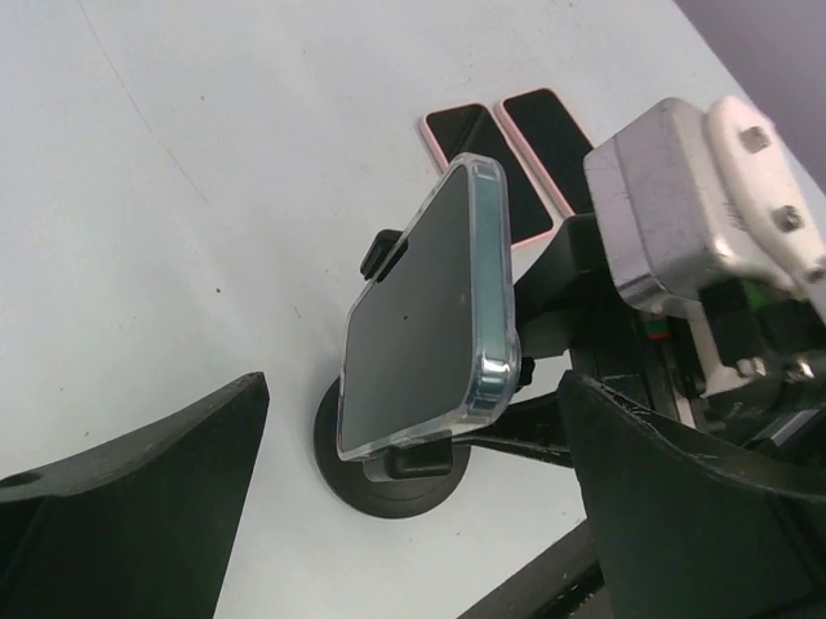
left/right shift for the phone at column 543, row 129: 0.127 m to the right
gripper advance to level with the phone at column 543, row 129: 0.371 m
